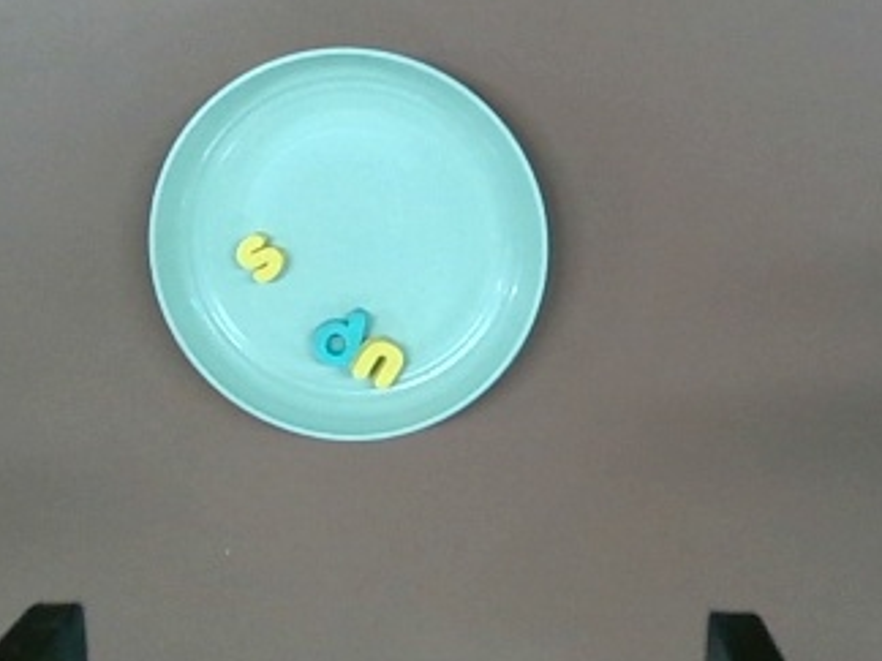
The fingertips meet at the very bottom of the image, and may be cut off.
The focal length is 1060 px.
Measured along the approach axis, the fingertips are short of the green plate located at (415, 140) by 380mm.
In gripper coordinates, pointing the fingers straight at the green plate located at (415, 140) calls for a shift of 16mm left and 73mm up.
